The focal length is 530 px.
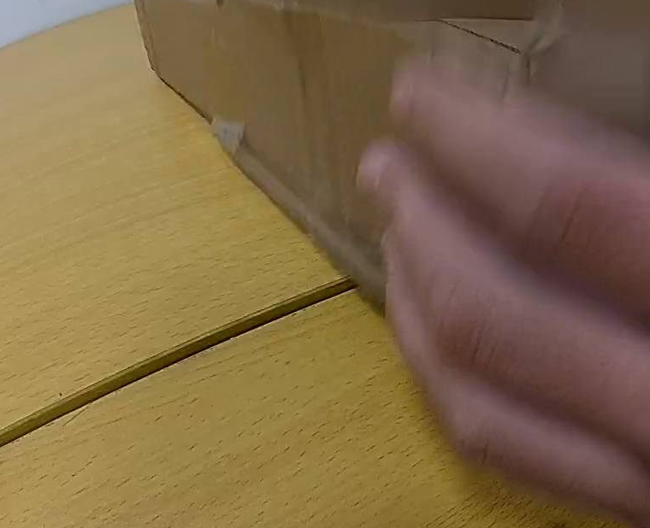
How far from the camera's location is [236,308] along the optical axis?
0.547ft

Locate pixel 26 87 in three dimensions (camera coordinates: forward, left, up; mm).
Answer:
(418, 273, 182)

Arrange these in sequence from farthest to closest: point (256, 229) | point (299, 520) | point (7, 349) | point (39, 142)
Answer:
1. point (39, 142)
2. point (256, 229)
3. point (7, 349)
4. point (299, 520)

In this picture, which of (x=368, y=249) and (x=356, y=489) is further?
(x=368, y=249)

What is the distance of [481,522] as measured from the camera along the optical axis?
0.358 feet

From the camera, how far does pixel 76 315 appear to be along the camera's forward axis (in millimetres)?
169

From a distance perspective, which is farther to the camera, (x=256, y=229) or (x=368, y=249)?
(x=256, y=229)

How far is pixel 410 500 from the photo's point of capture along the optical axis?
11.5 centimetres

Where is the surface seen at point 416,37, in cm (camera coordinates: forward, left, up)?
(10.2, -1.8, 4.8)

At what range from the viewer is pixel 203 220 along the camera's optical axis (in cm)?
20.7

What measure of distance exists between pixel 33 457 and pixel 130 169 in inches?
6.31

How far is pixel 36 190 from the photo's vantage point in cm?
24.6

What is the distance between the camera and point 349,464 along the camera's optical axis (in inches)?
4.85

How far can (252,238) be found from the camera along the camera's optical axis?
196 mm

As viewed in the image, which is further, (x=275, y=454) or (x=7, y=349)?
(x=7, y=349)

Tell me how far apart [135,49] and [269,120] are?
0.35 m

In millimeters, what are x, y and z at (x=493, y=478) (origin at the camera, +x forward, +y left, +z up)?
(118, -42, -52)

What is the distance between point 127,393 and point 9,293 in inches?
3.28

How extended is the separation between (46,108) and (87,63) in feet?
0.38

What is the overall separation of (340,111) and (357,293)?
0.202 feet

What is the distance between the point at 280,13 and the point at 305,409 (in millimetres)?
117

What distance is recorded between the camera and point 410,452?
0.12m

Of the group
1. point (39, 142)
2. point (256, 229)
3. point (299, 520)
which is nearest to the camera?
point (299, 520)
